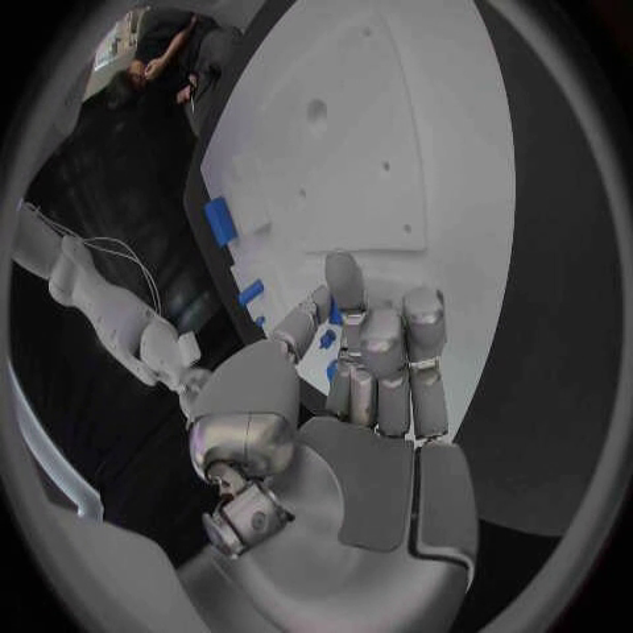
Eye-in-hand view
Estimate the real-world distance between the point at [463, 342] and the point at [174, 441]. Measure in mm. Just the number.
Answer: 1419
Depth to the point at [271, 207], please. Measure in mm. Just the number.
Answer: 173
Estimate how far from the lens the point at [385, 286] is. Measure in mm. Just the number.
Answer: 122
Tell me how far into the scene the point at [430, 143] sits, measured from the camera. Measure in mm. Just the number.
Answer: 66
